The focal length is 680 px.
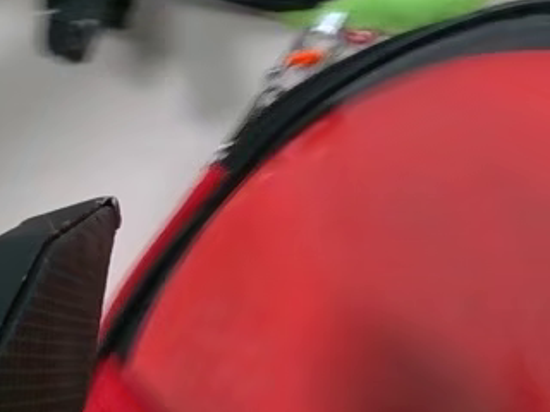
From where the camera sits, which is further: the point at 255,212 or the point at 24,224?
the point at 255,212

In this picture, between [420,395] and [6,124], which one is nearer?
[420,395]

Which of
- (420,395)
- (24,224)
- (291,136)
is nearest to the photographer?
(24,224)

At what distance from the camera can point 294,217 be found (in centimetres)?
16.0

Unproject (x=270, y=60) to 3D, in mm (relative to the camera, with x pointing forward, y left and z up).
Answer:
(222, 1, 48)

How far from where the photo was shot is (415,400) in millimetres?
126

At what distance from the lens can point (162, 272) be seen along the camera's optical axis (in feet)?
0.524

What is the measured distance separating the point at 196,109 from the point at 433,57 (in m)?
0.076

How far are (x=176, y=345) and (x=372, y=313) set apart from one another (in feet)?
0.137

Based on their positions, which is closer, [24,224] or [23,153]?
[24,224]

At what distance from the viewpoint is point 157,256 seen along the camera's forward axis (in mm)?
163

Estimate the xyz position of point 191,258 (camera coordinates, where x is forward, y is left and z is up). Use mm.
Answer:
(160, 19, -12)

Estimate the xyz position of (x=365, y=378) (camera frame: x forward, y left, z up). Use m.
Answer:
(0.132, -0.017, -0.033)

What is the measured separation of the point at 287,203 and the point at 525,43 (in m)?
0.078

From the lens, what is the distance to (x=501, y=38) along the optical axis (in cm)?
18.0

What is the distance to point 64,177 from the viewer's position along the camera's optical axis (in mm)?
208

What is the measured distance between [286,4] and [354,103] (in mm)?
59

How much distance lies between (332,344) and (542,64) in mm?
93

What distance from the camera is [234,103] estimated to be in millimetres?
214

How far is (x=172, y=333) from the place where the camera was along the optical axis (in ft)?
0.486

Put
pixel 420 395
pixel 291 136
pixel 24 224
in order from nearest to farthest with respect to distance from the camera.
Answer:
pixel 24 224, pixel 420 395, pixel 291 136

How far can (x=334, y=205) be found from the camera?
16.0cm
